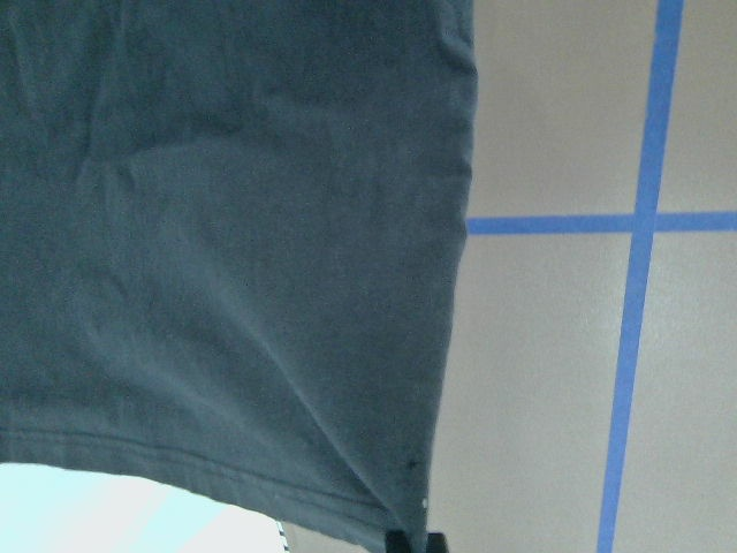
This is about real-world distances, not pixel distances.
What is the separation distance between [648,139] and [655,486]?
8.96 inches

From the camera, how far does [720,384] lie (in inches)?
11.77

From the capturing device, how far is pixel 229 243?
23.9 centimetres

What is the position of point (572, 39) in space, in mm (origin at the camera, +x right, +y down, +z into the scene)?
(91, -106, 239)

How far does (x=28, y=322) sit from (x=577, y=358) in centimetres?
30.0

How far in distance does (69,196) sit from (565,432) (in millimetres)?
317

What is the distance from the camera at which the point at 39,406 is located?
26.4cm

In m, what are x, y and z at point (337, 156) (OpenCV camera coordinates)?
(-0.014, -0.052, 0.234)

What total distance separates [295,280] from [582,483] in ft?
0.836

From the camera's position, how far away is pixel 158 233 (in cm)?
24.9

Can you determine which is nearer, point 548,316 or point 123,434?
point 123,434

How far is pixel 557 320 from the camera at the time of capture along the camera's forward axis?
30.6 cm

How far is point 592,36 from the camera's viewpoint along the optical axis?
0.775 feet

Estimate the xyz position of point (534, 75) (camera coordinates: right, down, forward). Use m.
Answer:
(0.077, -0.093, 0.250)

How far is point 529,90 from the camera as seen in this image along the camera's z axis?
253 millimetres

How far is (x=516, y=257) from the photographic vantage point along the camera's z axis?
0.294m

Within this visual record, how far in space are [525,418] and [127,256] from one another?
256mm

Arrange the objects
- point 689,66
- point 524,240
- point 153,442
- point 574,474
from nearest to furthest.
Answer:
point 689,66
point 153,442
point 524,240
point 574,474

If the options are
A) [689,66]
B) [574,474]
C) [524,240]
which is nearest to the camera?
[689,66]

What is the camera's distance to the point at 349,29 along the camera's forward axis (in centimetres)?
22.9

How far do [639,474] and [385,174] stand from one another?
0.263 meters

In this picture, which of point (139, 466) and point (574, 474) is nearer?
point (139, 466)

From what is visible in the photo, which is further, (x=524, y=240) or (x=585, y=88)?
(x=524, y=240)
